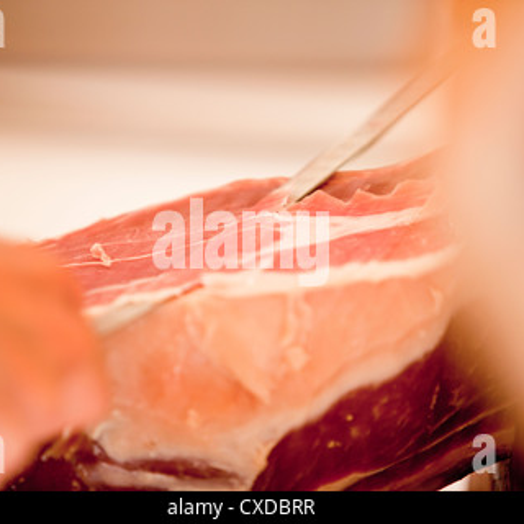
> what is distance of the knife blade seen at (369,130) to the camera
571 mm.
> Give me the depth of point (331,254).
558 mm.
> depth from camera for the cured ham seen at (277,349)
543 mm.
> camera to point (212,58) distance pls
569 mm.
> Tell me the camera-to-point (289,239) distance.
562 mm.
